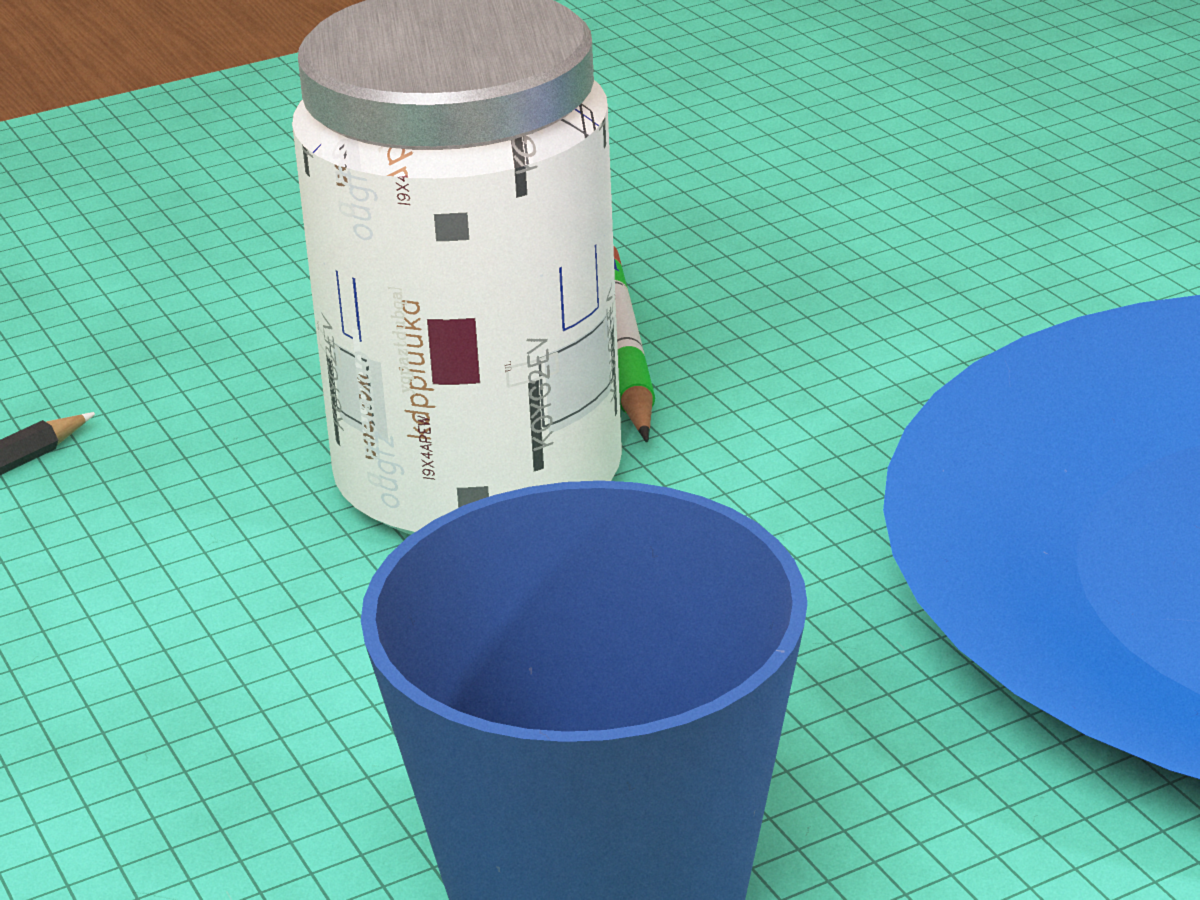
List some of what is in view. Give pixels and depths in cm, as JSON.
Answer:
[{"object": "jar", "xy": [459, 251], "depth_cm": 59.7}]

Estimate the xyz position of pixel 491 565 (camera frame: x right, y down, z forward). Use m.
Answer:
(-0.023, 0.025, 0.521)

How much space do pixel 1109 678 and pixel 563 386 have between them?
0.159 m

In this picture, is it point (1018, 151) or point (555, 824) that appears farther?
point (1018, 151)

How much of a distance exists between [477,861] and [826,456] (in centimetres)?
23.1

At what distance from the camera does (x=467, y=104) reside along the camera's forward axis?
1.903 ft

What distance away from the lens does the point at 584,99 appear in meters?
0.605

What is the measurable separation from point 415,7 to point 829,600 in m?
0.188

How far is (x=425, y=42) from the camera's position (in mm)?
607

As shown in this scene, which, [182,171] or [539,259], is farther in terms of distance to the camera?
[182,171]

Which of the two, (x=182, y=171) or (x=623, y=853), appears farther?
(x=182, y=171)

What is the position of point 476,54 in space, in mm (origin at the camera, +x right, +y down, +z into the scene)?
(-31, -98, 599)

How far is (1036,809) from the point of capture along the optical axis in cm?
54.8

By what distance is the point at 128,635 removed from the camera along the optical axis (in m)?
0.619

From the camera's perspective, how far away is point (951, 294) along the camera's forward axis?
757 mm

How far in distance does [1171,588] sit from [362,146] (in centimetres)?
23.2

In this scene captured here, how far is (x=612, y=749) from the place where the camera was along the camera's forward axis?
449 mm

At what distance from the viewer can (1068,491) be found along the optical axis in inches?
25.48
